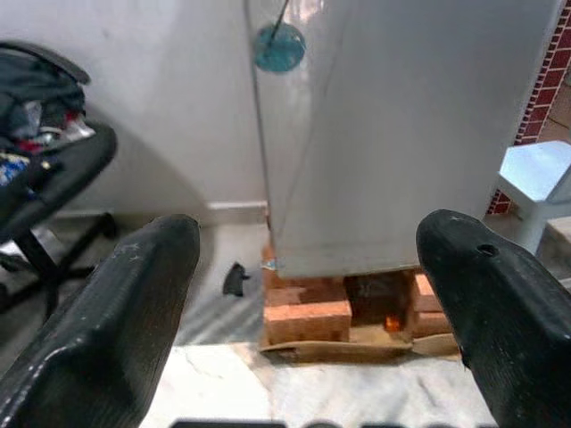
If I drew a straight line from the surface at 408,313 to the surface at 425,379, how long would it be (mm)? 147 millimetres
If I drew a straight line from the surface at 356,390 to the surface at 373,106, how long would it be (mm)? 612 millimetres
If I drew a straight line from the surface at 271,282 to the surface at 186,342, how long would it be (mm)? 282 millimetres
Does the surface at 425,379 sit beyond the 420 millimetres mark from the camera? Yes or no? Yes
Give me the range from the camera to the surface at 408,313. (Unit: mm) 857 millimetres
Along the viewing direction, how far away is the surface at 209,345 (mm)? 919 millimetres
